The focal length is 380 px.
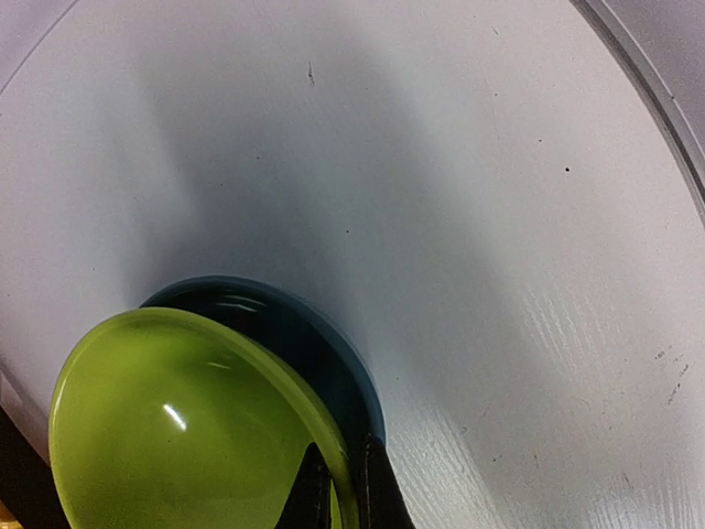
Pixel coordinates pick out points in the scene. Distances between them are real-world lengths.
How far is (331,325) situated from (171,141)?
4.85 inches

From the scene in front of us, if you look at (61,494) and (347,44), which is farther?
(347,44)

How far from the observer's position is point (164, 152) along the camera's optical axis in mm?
175

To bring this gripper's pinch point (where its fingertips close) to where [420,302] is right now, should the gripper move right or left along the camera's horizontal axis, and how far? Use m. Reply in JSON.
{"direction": "right", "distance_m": 0.032}

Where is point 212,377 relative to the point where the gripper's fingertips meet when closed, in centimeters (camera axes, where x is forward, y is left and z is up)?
(3.4, 4.8, 1.1)

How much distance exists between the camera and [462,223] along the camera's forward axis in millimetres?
151

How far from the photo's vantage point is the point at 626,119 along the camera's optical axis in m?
0.14

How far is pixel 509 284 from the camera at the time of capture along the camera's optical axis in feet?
0.49

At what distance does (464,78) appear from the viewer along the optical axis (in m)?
0.15

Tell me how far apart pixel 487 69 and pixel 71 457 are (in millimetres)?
230

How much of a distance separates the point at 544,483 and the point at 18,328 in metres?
0.35

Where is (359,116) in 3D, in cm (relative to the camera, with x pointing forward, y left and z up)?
(15.7, -0.6, 6.5)

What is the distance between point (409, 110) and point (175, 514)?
0.20 meters

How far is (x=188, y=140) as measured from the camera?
0.566 feet

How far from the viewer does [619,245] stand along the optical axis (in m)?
0.14

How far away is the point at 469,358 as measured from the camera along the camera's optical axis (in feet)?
0.50

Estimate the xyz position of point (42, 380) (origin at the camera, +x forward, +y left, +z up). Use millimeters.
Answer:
(202, 216, -82)

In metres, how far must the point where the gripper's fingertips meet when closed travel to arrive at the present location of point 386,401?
0.07

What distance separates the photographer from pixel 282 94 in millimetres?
163

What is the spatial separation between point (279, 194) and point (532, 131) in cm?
11.6

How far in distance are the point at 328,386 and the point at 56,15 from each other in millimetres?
342

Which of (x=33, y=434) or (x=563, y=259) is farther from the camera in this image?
(x=33, y=434)

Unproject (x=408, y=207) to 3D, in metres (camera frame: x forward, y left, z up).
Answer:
(0.155, -0.026, 0.024)

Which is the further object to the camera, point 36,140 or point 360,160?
point 36,140

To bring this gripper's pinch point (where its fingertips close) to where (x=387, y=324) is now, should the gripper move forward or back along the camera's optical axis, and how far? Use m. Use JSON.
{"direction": "forward", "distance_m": 0.065}

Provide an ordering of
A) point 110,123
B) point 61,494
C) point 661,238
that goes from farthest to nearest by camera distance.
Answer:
point 110,123 > point 661,238 > point 61,494

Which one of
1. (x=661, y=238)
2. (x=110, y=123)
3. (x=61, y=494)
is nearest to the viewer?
(x=61, y=494)
